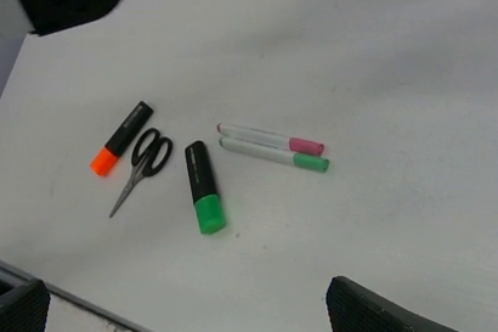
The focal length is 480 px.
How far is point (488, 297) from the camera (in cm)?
31.5
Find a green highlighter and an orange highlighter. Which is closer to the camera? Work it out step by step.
Green highlighter: at (210, 214), depth: about 46.0 cm
Orange highlighter: at (140, 116), depth: about 57.8 cm
Comparison: 46.0 < 57.8
Closer: green highlighter
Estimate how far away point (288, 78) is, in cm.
47.3
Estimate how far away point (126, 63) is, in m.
0.649
